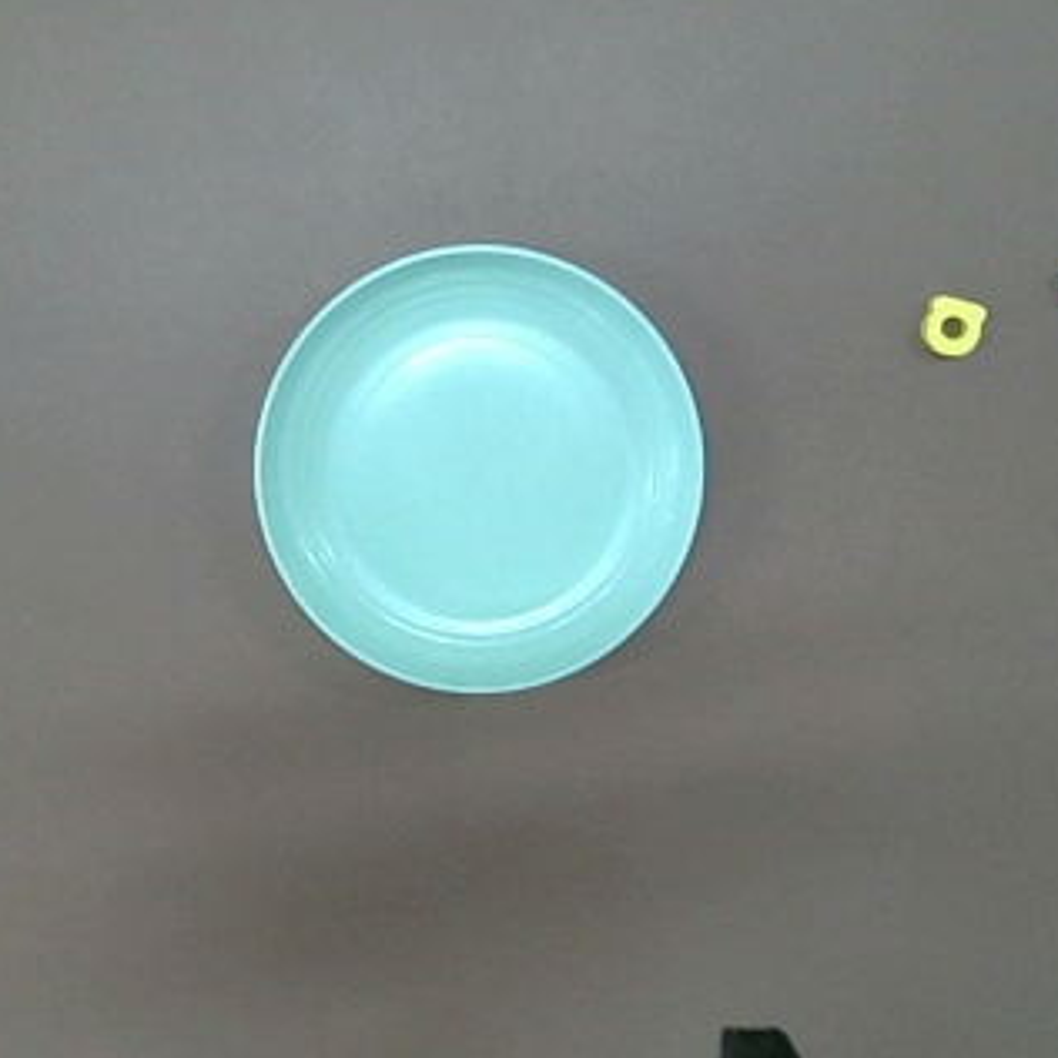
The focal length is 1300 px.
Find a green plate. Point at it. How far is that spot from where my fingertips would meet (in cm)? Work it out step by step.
Where the fingertips would meet: at (340, 1057), depth: about 16.4 cm
Green plate: at (483, 433), depth: about 58.7 cm
Ahead = object depth - fingertip depth = 58.7 - 16.4 = 42.3 cm
Right of the fingertips: about 3.8 cm
Down from the fingertips: about -12.3 cm
Total distance = sqrt(ahead^2 + right^2 + down^2) = sqrt(42.3^2 + 3.8^2 + (-12.3)^2) = 44.2 cm
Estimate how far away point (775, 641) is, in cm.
60.5
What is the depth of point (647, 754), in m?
0.614
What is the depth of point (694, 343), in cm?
58.5
